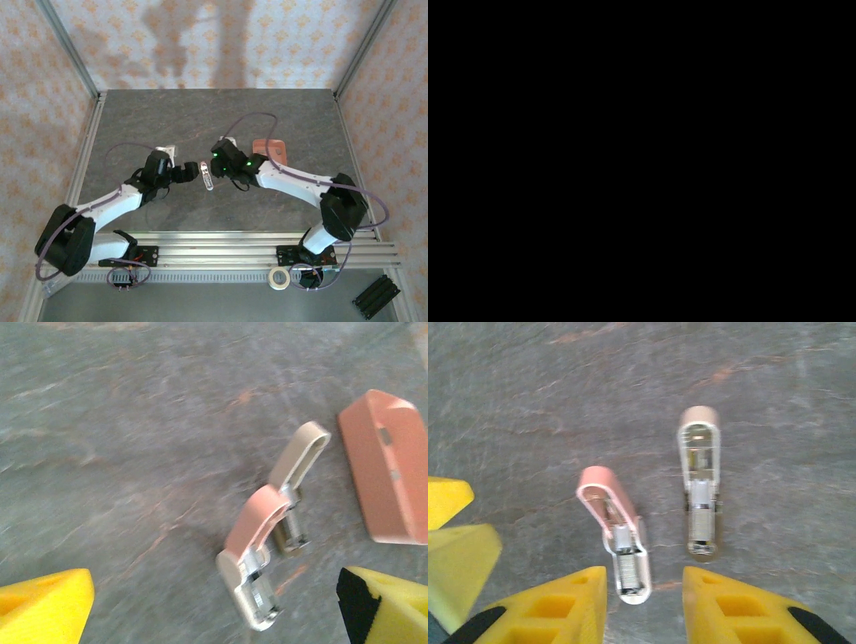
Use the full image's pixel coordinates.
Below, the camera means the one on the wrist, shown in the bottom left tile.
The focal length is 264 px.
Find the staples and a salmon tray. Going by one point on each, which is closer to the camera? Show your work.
Staples: at (386, 435), depth ≈ 38.0 cm
Salmon tray: at (374, 489), depth ≈ 28.7 cm
Comparison: 28.7 < 38.0
Closer to the camera: salmon tray
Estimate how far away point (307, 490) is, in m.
0.266
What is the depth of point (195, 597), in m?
0.177
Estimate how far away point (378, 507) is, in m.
0.283
